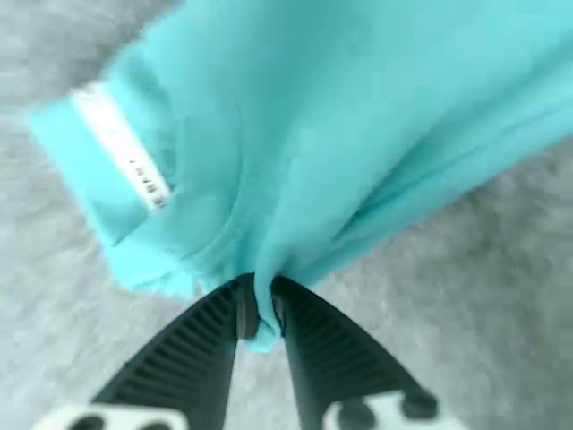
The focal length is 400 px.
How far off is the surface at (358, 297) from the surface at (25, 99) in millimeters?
177 mm
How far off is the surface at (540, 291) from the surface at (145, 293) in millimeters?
188 mm
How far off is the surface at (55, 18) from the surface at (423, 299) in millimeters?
203 mm
